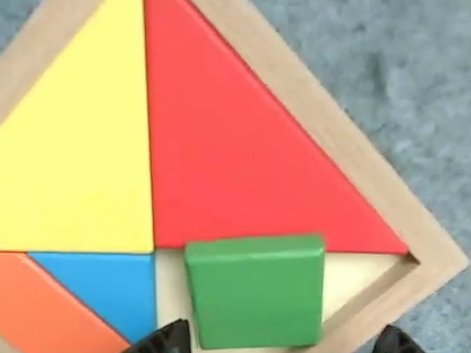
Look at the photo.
Query: If the green square should be pushed away from the small blue triangle @ (101,287), do the fingers go on its left or right side in the camera image?
Result: Left.
Query: If a tracker's offset is estimated x minus true x (rightward positive), and it put the estimate on the orange parallelogram when the truth was the large red triangle @ (238,145), is the offset positive or negative?
Result: Negative.
Query: If the orange parallelogram's image x-coordinate (increasing rightward) were mistakenly reported using the large red triangle @ (238,145)'s, would the value be too small or too large?
Result: Too large.
Query: In the picture, if the green square slid a little to the right, would the sideways gap between the green square and the large yellow triangle @ (63,167) widen?
Result: Yes.
